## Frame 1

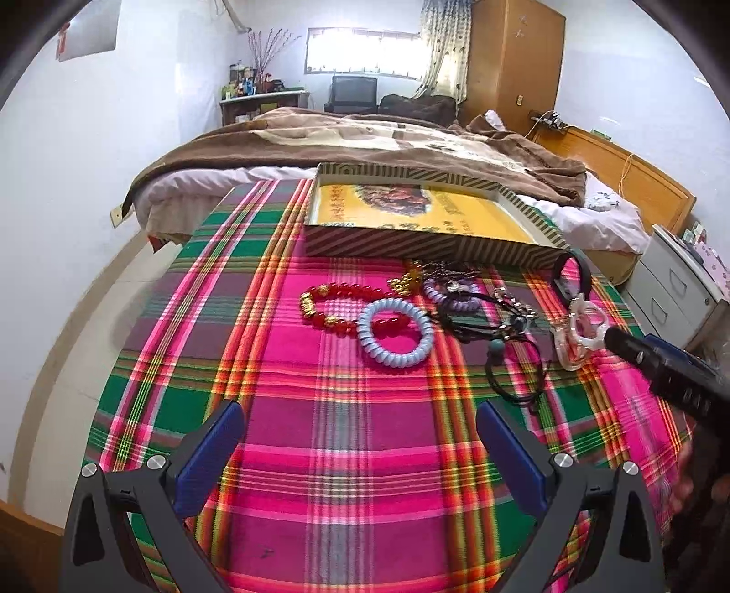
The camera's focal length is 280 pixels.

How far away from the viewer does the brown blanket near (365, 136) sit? 93.1 cm.
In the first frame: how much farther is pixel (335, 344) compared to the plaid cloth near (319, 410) 3.7 cm.
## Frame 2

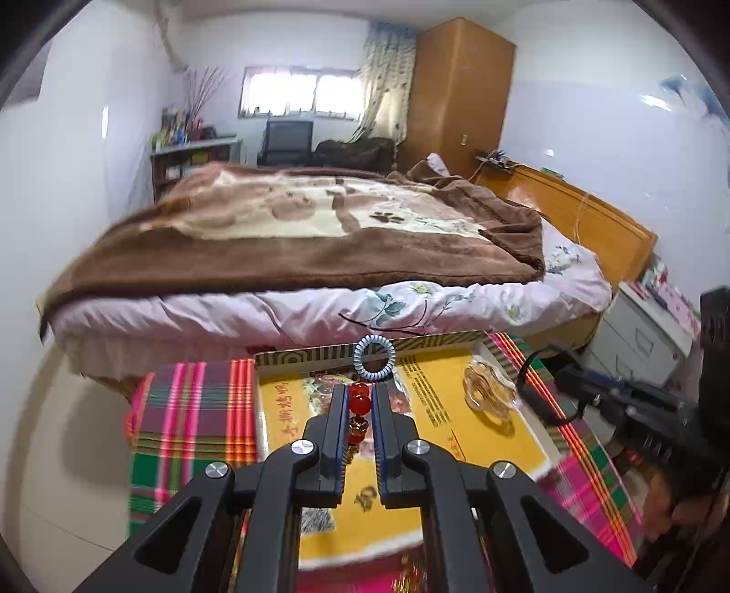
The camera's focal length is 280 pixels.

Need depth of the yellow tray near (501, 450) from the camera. 27.1 cm.
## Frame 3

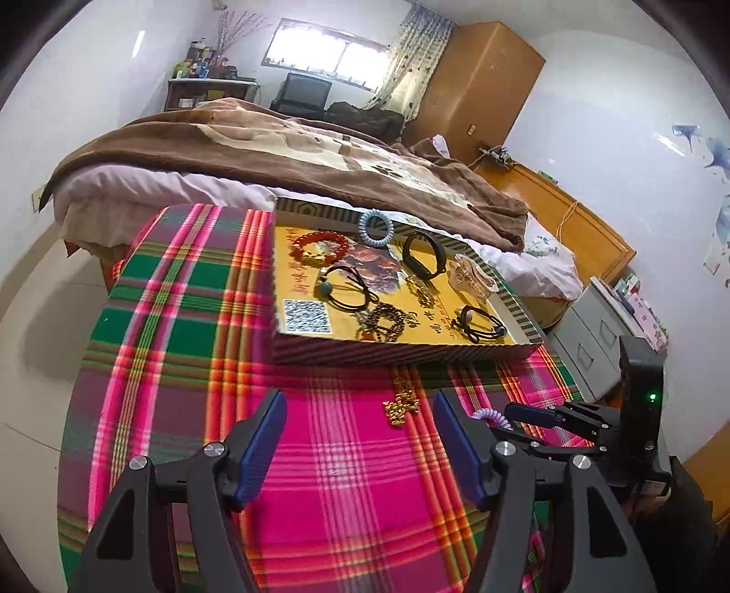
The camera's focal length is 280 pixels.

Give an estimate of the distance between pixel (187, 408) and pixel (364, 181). 79.7 cm.
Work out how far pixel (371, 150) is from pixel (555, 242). 108.0 cm.
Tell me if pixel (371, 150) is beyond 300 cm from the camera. No.
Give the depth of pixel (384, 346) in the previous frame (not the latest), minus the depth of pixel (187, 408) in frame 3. 19.5 cm.
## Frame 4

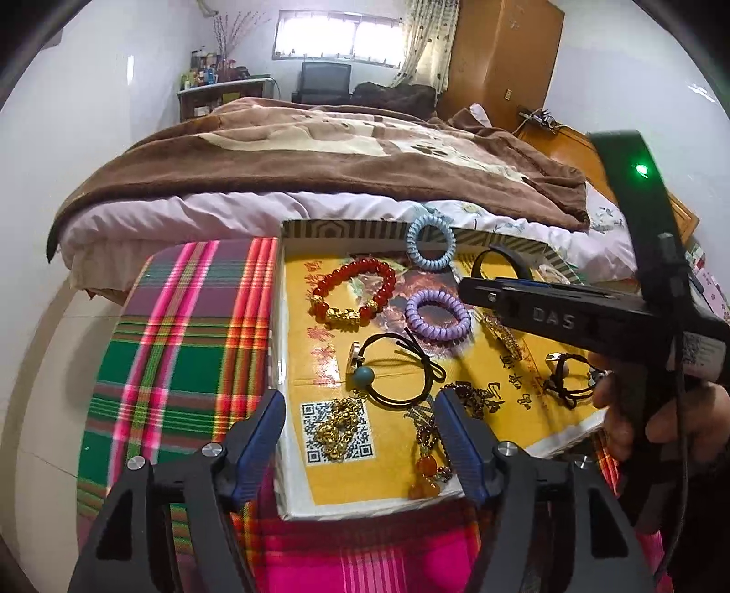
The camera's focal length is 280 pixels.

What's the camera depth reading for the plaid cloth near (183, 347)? 17.3 cm.
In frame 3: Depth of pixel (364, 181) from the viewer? 77.7 cm.
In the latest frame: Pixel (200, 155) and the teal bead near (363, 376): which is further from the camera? Pixel (200, 155).
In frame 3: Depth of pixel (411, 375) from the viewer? 24.0 cm.
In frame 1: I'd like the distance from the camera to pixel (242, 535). 10.1 cm.
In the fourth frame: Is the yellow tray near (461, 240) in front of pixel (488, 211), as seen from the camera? Yes.
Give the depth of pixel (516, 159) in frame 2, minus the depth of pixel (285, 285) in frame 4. 137.2 cm.
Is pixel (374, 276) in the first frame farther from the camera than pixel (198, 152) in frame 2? No.
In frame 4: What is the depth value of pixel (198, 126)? 57.5 cm.
